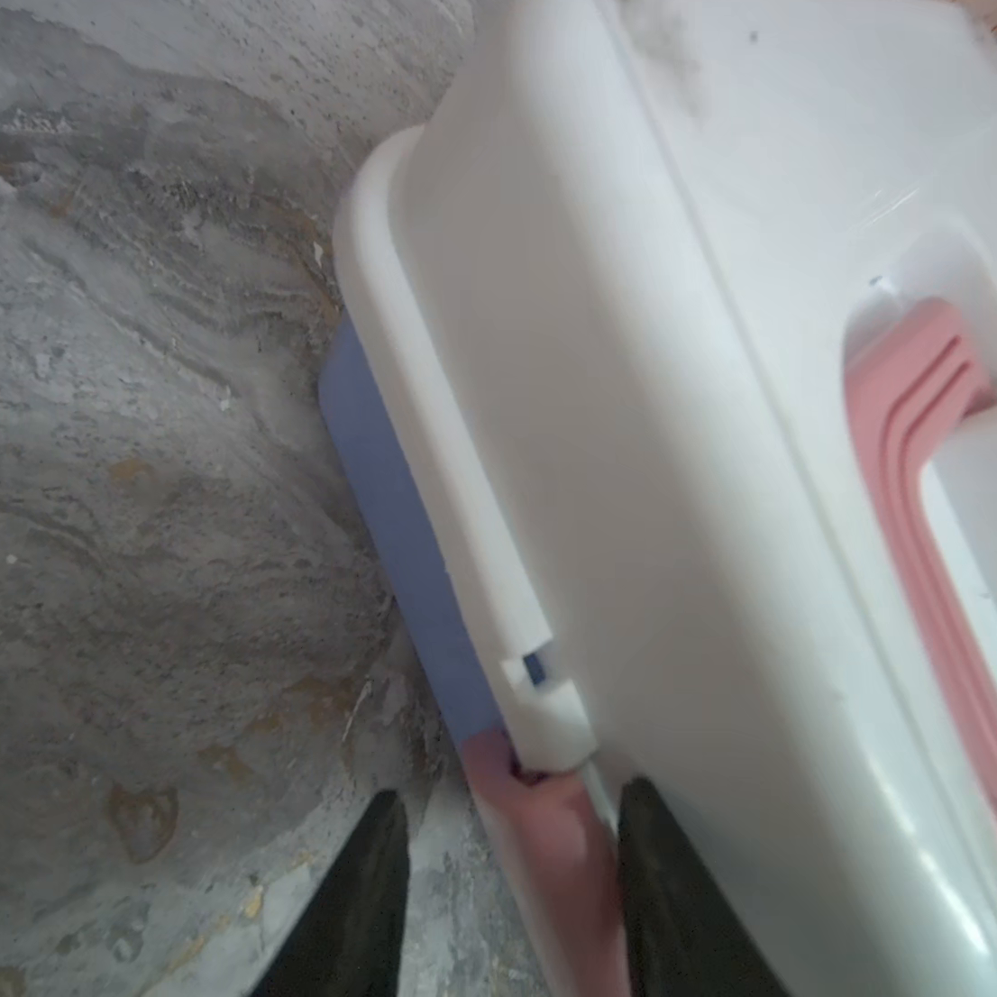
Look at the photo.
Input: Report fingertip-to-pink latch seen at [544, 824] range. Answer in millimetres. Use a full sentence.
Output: The straight-line distance between the gripper tips and the pink latch seen at [544, 824] is 6 mm.
